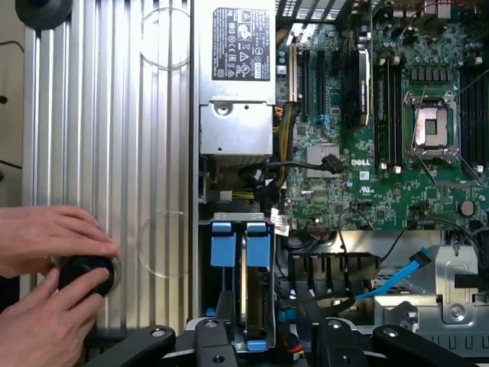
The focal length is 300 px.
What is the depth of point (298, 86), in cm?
41.0
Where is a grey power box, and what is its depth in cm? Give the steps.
Position in the image: (234, 45)
Opposite edges: (197, 83), (274, 82)
Size in pixels = sqrt((274 - 197)^2 + (83 - 82)^2) = 77 px
Actual size: about 6.6 cm
Distance = focal length * actual size / size in pixels = 300 * 6.6 / 77 = 25.7 cm
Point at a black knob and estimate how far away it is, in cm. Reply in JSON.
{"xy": [77, 265], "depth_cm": 36.9}
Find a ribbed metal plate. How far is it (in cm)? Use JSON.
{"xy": [108, 141], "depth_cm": 42.7}
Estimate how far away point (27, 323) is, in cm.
30.9
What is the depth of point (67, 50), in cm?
42.6
